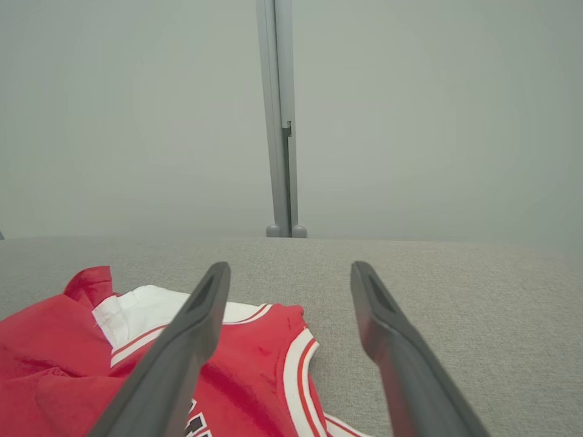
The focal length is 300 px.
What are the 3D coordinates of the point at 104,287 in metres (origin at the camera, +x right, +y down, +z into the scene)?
(-0.188, 0.070, 0.290)

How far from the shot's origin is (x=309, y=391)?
7.41 inches

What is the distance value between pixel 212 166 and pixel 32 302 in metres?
0.514

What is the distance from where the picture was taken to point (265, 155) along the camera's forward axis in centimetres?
75.1

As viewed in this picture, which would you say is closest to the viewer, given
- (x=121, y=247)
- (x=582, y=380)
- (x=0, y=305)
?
(x=582, y=380)

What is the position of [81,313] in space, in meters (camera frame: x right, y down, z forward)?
(-0.185, 0.084, 0.252)

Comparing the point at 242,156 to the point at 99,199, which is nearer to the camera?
the point at 242,156

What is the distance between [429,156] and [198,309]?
0.720 metres

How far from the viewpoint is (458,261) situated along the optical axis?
402 millimetres

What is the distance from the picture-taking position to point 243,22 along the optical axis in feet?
2.125

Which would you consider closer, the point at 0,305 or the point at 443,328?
the point at 443,328

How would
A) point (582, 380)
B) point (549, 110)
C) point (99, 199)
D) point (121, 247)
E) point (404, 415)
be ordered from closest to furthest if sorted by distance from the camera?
point (404, 415), point (582, 380), point (121, 247), point (549, 110), point (99, 199)

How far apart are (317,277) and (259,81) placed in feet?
1.668

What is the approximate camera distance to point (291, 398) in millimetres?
179

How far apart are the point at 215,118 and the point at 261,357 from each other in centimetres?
64.6

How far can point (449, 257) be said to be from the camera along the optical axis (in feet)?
1.352

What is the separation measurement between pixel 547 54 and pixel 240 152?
658 mm

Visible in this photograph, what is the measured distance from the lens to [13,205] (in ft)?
3.014

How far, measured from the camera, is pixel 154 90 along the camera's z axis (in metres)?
0.725

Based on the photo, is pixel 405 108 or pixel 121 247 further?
pixel 405 108

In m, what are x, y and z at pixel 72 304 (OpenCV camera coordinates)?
(-0.196, 0.077, 0.256)

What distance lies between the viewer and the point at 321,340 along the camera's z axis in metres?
0.268

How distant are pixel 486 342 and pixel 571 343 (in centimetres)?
8.0
